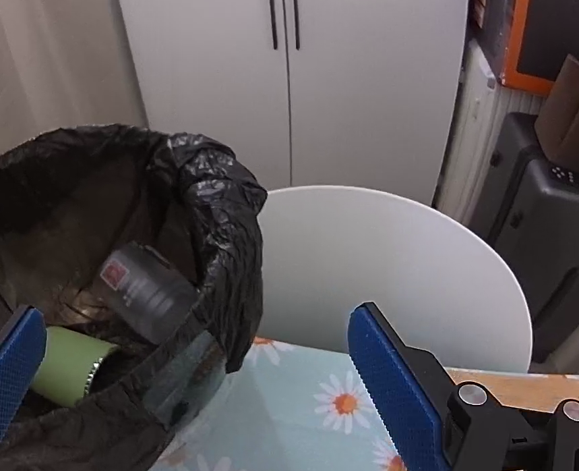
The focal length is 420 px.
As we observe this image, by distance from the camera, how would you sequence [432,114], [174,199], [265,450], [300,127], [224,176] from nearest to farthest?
[224,176], [174,199], [265,450], [432,114], [300,127]

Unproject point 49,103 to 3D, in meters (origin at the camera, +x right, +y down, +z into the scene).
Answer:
(-0.567, -0.316, 0.839)

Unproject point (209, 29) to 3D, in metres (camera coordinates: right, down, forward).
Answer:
(-0.205, -0.582, 1.058)

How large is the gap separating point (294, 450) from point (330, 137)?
1.08 meters

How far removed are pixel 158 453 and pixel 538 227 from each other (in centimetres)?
77.9

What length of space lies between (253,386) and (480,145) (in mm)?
892

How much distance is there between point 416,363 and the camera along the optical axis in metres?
0.09

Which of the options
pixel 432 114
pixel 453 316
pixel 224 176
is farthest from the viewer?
pixel 432 114

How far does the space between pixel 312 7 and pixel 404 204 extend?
0.81 meters

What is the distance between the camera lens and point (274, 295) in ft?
1.40

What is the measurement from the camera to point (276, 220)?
415 millimetres

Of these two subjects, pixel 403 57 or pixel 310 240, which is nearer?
pixel 310 240

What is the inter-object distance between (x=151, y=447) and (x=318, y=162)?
122.6 centimetres

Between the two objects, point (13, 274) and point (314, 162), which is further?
point (314, 162)

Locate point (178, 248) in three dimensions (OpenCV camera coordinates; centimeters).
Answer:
(-9.3, 1.2, 34.1)

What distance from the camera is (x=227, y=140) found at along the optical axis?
134.6 centimetres

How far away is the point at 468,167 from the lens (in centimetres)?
107.8

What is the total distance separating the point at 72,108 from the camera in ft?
3.04

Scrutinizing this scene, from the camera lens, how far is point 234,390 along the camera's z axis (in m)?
0.34

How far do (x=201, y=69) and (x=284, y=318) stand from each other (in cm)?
97.2

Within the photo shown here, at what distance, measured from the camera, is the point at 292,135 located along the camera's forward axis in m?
1.29

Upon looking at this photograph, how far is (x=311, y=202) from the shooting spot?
409 millimetres

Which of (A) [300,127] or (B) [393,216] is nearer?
(B) [393,216]
